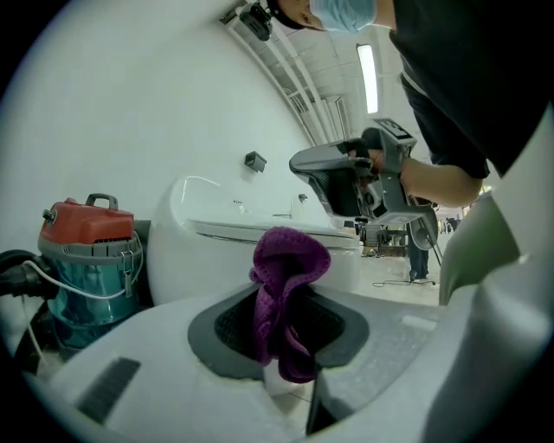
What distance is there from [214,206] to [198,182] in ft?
0.360

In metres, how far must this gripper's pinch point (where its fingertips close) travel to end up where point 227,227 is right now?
0.110

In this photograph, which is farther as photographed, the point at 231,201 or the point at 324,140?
the point at 324,140

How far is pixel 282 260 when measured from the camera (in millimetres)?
98

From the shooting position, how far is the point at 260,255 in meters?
0.094

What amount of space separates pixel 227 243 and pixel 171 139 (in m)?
0.814

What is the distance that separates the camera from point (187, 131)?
626mm

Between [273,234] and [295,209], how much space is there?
1.035 meters

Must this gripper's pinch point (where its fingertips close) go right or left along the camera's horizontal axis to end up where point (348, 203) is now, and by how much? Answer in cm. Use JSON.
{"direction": "right", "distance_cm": 9.3}

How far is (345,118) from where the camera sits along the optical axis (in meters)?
1.851

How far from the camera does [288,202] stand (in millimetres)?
1675

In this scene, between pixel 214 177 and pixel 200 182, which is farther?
pixel 214 177

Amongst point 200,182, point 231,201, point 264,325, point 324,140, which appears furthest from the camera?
point 324,140

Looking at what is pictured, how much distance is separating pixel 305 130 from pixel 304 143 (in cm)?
25.3

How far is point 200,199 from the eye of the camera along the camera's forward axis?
0.440 m

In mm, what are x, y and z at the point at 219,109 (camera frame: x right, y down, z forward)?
(-439, -853, 785)

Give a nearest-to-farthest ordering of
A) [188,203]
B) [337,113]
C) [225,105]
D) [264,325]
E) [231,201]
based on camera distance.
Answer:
1. [264,325]
2. [188,203]
3. [231,201]
4. [225,105]
5. [337,113]

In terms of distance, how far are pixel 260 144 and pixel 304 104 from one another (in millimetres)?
1350

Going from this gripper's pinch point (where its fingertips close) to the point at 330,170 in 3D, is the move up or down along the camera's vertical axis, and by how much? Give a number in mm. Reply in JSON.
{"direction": "up", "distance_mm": 119}

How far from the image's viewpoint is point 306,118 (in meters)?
1.944

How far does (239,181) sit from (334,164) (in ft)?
3.152

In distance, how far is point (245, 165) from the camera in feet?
3.449

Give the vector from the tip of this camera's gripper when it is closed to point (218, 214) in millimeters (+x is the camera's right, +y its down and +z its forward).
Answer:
(-242, -75, 394)

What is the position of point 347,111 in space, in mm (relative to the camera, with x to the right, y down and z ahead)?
(1330, -2028, 1841)

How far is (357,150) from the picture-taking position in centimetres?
13.8

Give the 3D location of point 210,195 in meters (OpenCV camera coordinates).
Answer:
(-0.263, -0.095, 0.490)

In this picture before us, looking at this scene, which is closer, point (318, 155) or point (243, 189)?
point (318, 155)
